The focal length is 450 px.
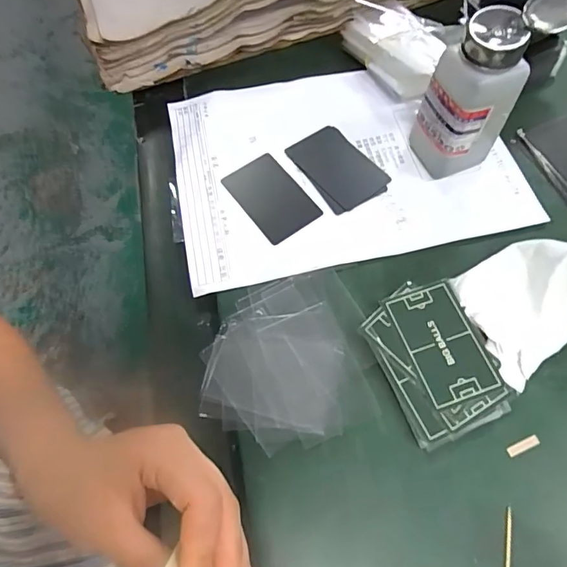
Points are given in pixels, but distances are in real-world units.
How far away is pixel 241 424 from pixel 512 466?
0.178 m

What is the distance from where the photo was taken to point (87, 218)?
129.7cm

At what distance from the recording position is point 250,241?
0.375 meters

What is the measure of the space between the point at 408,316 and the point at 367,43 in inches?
10.74

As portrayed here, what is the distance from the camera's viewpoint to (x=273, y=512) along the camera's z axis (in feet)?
0.971

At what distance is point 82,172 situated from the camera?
1.366 metres

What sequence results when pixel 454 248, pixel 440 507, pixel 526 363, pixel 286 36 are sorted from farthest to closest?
pixel 286 36 → pixel 454 248 → pixel 526 363 → pixel 440 507

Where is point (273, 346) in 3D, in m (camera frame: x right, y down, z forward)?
(-0.007, 0.046, 0.335)

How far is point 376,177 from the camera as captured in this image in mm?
393

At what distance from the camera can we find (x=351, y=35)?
0.428 metres

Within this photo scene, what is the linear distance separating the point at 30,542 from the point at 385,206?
0.345 metres

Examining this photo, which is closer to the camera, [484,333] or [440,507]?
[440,507]

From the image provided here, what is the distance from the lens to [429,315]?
33.2cm

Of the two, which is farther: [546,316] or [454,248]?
[454,248]

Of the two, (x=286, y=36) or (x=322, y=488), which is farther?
(x=286, y=36)

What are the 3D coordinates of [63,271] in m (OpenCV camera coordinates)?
(-0.609, -0.033, 1.231)

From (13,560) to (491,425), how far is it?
0.306 meters

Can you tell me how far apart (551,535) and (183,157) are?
1.272ft

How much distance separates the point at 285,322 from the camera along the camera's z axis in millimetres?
341

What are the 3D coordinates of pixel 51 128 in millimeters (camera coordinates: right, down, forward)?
(-763, -510, 1428)

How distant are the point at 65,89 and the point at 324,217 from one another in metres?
1.544

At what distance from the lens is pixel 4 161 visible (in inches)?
54.63

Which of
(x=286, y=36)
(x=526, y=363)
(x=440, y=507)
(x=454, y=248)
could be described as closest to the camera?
(x=440, y=507)
